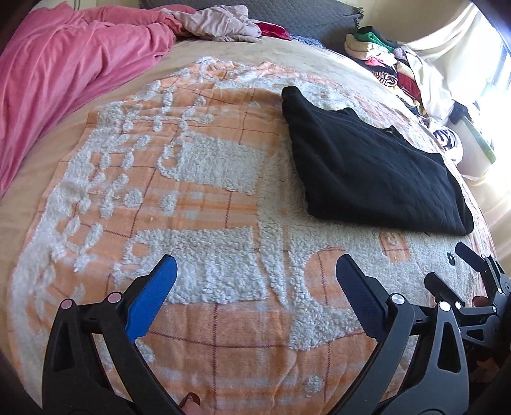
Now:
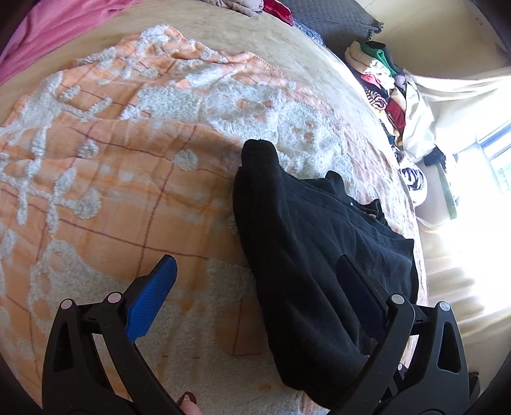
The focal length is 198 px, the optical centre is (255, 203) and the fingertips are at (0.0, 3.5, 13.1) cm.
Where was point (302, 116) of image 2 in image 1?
[316, 89]
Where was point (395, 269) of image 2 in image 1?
[425, 163]
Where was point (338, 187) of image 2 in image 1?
[352, 113]
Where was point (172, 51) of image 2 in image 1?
[221, 68]
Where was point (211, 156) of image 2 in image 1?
[267, 104]
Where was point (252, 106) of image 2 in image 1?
[281, 86]
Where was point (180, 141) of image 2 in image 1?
[249, 95]
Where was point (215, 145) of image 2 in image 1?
[267, 96]
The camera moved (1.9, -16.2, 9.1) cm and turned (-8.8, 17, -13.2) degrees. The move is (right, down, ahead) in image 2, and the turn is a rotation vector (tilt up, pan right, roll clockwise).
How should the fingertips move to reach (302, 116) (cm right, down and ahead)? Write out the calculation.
In image 1: (316, 89)
Lens distortion: too large to triangulate
Depth by eye ≈ 29.8 cm
Right of the camera ≈ 7.8 cm
Down from the camera ≈ -14.5 cm
From the fingertips = (right, down, depth) - fingertips = (7.8, -14.5, 29.8) - (0.0, 3.5, 13.1) = (7.8, -18.0, 16.7) cm
If I closed now, would that point be between the fingertips? no
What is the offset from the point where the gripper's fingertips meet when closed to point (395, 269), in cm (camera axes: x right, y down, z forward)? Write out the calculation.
In image 1: (425, 163)
Lens distortion: too large to triangulate
Depth by eye ≈ 24.0 cm
Right of the camera ≈ 22.1 cm
Down from the camera ≈ 10.4 cm
From the fingertips = (right, down, depth) - fingertips = (22.1, 10.4, 24.0) - (0.0, 3.5, 13.1) = (22.1, 6.9, 10.9) cm
If I closed now, would that point be between the fingertips? no
